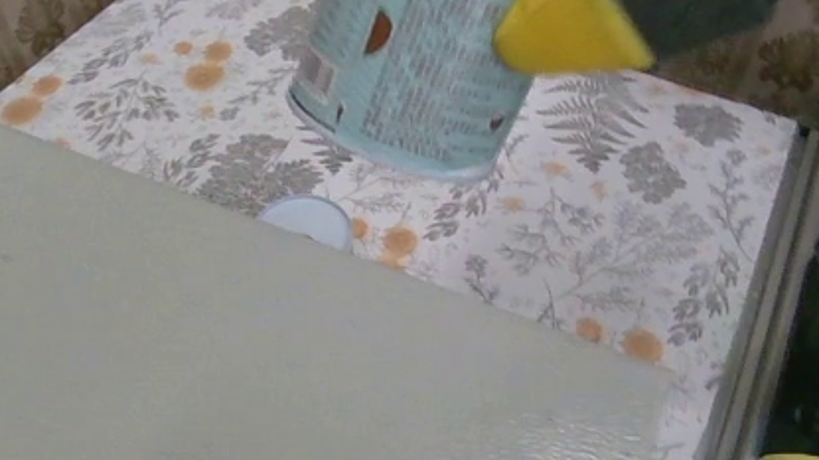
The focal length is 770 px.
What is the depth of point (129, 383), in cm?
17.0
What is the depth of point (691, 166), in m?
0.680
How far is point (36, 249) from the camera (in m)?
0.195
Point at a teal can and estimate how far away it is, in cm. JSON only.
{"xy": [403, 79], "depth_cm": 22.3}
